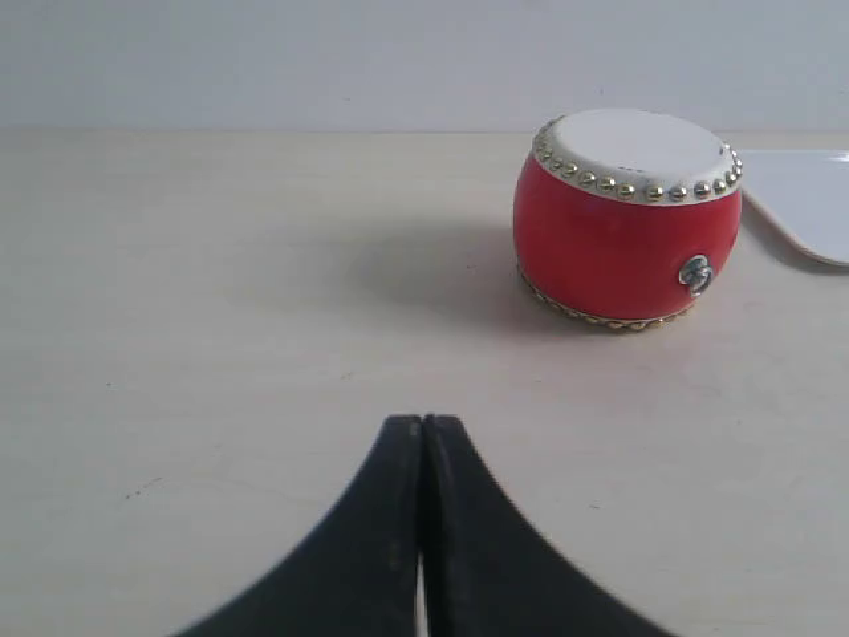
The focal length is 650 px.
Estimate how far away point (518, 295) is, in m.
0.440
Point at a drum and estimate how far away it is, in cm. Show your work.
Position in the image: (624, 219)
Endpoints: (513, 200), (737, 238)
Apparent size = √((737 - 513)² + (238 - 200)²) = 227 px
Real size ≈ 13.3 cm
Depth = focal length × real size / apparent size = 650 × 13.3 / 227 = 38.1 cm
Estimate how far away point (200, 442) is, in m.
0.333
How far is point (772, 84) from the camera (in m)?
0.629
